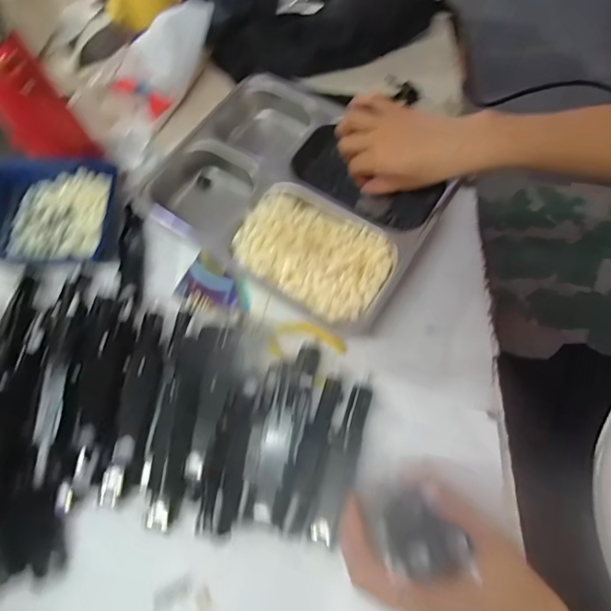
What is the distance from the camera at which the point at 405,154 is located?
0.39 m

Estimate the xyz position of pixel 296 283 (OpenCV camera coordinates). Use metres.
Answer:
(-0.008, -0.023, 0.403)

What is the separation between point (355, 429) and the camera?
396mm

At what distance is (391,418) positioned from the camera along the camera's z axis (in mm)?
401

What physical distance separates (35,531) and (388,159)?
424 millimetres

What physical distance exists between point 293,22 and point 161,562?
586 millimetres

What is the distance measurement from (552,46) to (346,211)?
172.5 cm

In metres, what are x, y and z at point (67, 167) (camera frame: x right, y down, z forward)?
(-0.258, -0.151, 0.451)

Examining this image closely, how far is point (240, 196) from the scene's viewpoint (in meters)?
0.47

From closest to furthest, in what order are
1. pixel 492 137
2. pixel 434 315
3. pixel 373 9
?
pixel 492 137 < pixel 434 315 < pixel 373 9

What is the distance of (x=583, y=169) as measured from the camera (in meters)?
0.37

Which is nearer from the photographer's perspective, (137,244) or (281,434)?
(281,434)

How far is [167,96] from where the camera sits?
1.629ft

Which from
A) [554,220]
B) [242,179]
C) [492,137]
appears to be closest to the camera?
[492,137]

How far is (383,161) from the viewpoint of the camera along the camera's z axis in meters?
0.39

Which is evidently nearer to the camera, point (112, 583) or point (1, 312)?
point (112, 583)

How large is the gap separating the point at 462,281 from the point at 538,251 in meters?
0.90

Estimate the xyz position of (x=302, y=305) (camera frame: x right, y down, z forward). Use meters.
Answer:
(-0.003, -0.004, 0.398)

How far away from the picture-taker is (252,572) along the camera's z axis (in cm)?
37.2

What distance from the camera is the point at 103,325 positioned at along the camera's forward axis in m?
0.38

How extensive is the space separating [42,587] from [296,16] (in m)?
0.63

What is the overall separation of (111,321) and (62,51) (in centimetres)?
48.1

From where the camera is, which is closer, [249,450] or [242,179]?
[249,450]
